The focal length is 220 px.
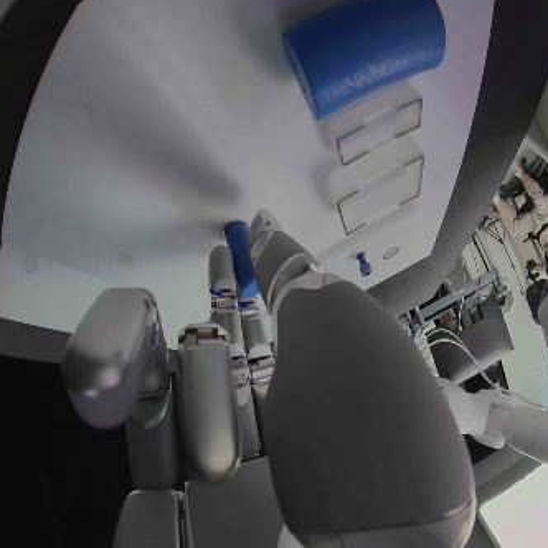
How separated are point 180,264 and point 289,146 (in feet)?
0.341

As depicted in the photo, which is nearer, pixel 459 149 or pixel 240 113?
pixel 240 113

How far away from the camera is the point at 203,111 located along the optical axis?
9.4cm

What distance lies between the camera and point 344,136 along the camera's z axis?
111mm

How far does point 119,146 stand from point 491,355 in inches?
67.22

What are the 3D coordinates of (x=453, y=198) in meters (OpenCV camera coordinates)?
(0.204, -0.080, 0.205)

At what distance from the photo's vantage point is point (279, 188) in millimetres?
144

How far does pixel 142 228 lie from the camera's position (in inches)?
4.96

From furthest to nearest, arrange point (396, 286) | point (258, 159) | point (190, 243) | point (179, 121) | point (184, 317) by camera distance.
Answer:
1. point (396, 286)
2. point (184, 317)
3. point (190, 243)
4. point (258, 159)
5. point (179, 121)

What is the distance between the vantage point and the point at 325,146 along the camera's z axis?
5.01 inches

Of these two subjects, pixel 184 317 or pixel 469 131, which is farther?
pixel 184 317

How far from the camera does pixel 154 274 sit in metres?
0.160

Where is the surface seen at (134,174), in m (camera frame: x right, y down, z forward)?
(-0.071, -0.043, 0.101)

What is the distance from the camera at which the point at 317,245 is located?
0.206m

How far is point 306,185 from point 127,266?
0.131 m

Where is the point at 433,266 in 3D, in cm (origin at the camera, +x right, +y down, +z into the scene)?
(31.0, -2.3, 36.9)

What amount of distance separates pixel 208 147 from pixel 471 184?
0.270 metres

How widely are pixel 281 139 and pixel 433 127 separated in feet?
0.363

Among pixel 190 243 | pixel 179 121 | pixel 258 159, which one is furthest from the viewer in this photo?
pixel 190 243

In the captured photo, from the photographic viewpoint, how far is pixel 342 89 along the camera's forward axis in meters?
0.070

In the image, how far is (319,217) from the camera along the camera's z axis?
0.578 ft

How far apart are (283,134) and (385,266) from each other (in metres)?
0.228

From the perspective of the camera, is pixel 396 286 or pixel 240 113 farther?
pixel 396 286
